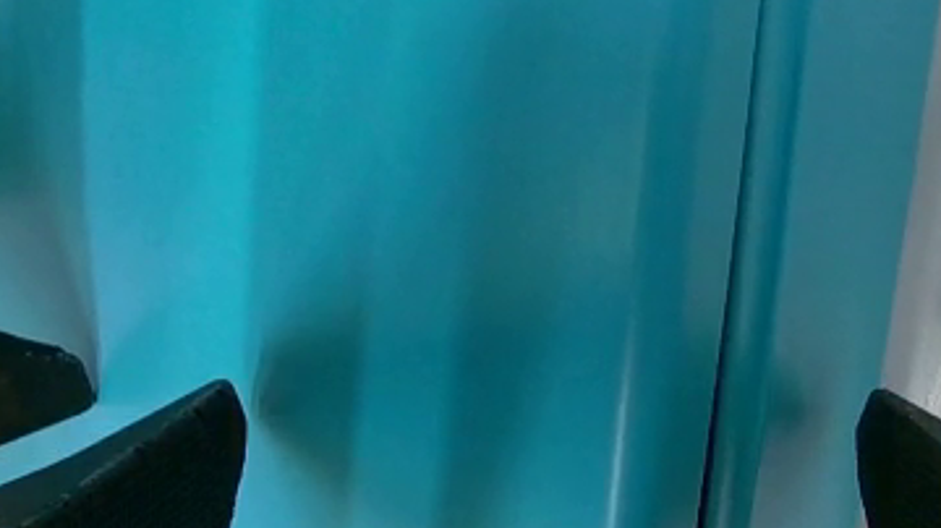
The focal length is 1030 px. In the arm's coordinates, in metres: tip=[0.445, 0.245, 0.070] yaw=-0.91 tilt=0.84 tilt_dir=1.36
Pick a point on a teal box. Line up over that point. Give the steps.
Teal box: pixel (432, 43)
Spot straight below the gripper: (546, 412)
Error right in the picture ≈ 0.001 m
Error up in the picture ≈ 0.053 m
Picture right, in the arm's axes = (cos(yaw), sin(yaw)) = (cos(-0.91), sin(-0.91)) = (0.614, -0.790)
Picture up, in the arm's axes = (-sin(yaw), cos(yaw)) = (0.790, 0.614)
Move = error right × picture right + error up × picture up = 0.001 × (0.614, -0.790) + 0.053 × (0.790, 0.614) = (0.042, 0.032) m
New position = tip + move = (0.445, 0.245) + (0.042, 0.032) = (0.487, 0.277) m
Length of the move = √(0.042² + 0.032²) = 0.053 m
Lined up before moving (within 0.02 m)? 0.053 ≥ 0.02, so no
